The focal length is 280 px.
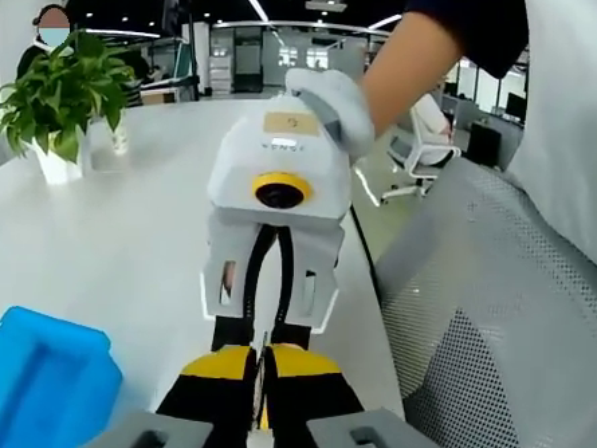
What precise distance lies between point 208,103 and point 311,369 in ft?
5.343

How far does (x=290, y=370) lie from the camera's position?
85 millimetres

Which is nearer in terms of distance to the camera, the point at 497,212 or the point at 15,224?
the point at 497,212

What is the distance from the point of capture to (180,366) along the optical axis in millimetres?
196

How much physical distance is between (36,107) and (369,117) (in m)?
0.582

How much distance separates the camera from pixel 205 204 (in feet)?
1.414

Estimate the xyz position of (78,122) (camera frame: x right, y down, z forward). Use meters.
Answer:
(-0.423, -0.202, 0.406)

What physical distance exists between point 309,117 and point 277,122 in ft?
0.053

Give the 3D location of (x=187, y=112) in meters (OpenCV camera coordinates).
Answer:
(-0.523, -0.544, 1.216)

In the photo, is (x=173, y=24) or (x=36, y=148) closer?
(x=36, y=148)

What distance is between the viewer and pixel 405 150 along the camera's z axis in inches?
76.72

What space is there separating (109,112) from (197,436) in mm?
618

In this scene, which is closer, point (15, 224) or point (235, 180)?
point (235, 180)

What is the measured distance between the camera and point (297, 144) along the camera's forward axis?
118 mm

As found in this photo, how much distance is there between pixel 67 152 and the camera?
400mm

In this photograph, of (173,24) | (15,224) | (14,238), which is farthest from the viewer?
(173,24)

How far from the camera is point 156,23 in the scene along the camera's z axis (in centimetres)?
383.0

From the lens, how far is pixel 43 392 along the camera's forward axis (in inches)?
5.15

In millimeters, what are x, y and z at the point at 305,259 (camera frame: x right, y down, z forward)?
(4, 21, 168)

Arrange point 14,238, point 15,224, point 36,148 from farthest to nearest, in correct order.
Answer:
point 36,148, point 15,224, point 14,238

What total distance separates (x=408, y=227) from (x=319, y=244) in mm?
168

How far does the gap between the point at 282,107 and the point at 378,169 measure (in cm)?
288.8

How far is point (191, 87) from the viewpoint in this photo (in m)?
1.788
